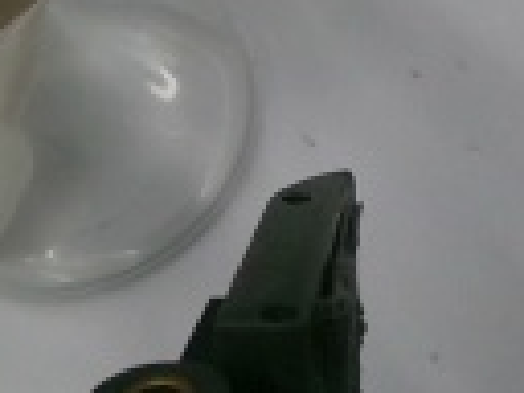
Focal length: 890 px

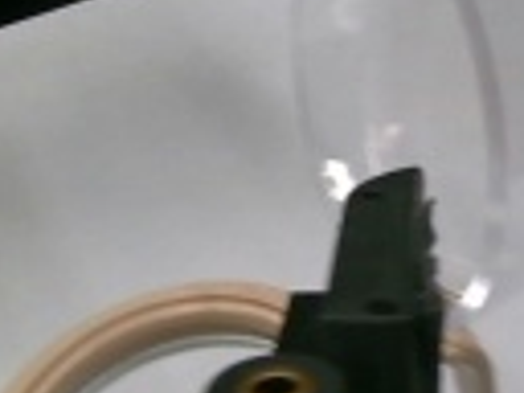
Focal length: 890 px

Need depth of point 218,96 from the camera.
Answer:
approx. 17.4 inches
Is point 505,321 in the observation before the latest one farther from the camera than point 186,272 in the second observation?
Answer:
no
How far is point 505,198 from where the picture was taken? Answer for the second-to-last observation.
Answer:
approx. 6.9 inches
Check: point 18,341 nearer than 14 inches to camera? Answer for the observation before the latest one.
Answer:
yes
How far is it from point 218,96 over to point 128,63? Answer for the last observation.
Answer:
approx. 2.6 inches
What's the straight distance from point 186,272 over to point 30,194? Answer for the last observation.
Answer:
approx. 3.8 inches
